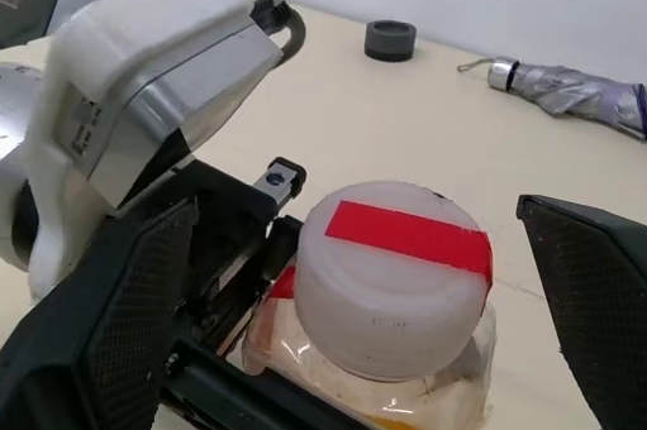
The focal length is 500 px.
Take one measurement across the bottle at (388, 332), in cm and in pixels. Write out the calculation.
Physical size ≈ 5.3 cm
Endpoints: (345, 410), (459, 207)
Size in the image = sqrt((459 - 345)^2 + (410 - 207)^2) = 233 px
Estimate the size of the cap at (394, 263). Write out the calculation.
Physical size ≈ 4.3 cm
Endpoints: (383, 380), (402, 184)
Size in the image = sqrt((402 - 383)^2 + (380 - 184)^2) = 197 px
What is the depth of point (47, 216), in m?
0.140
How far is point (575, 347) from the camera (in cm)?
8.3
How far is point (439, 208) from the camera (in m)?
0.111
